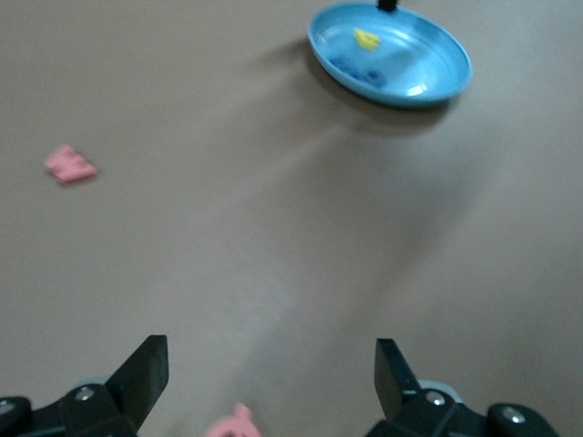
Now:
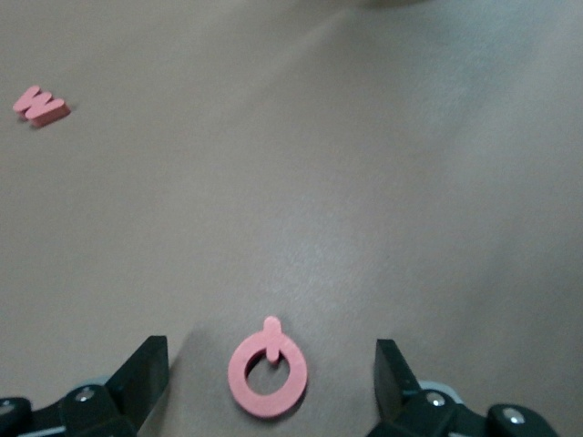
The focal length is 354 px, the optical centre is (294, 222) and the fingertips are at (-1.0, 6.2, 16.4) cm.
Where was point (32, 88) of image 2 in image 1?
[65, 148]
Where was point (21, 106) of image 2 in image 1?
[54, 164]
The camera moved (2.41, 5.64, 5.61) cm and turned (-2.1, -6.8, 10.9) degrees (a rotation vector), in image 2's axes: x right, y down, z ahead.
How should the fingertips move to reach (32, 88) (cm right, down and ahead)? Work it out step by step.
Match in image 1: (65, 148)
Lens distortion: small
Corrected for the turn = (65, 148) rotated by (2.1, 6.8, -10.9) degrees = (109, 178)
Parallax in y = 178 − 88 = 90 px
Pixels from centre = 178 − 222 = -44 px
Depth = (focal length × move down − pixels from centre × move ahead) / parallax = (354 × 5.64 − (-44) × 5.61) / 90 = (1996.56 − (-246.84)) / 90 = 2243.4 / 90 = 24.9 cm
Right of the camera ≈ -18.6 cm
Down from the camera ≈ -9.6 cm
From the fingertips = (right, down, depth) − fingertips = (-18.6, -9.6, 24.9) − (-1.0, 6.2, 16.4) = (-17.6, -15.8, 8.5) cm
Between the fingers? no
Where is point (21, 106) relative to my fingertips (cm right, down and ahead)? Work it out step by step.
Match in image 1: (54, 164)
Lens distortion: small
Corrected for the turn = (54, 164) rotated by (2.1, 6.8, -10.9) degrees = (103, 195)
Parallax in y = 195 − 106 = 89 px
Pixels from centre = 195 − 222 = -27 px
Depth = (focal length × move down − pixels from centre × move ahead) / parallax = (354 × 5.64 − (-27) × 5.61) / 89 = (1996.56 − (-151.47)) / 89 = 2148.03 / 89 = 24.1 cm
Right of the camera ≈ -18.8 cm
Down from the camera ≈ -8.0 cm
From the fingertips = (right, down, depth) − fingertips = (-18.8, -8.0, 24.1) − (-1.0, 6.2, 16.4) = (-17.8, -14.2, 7.7) cm
Between the fingers? no
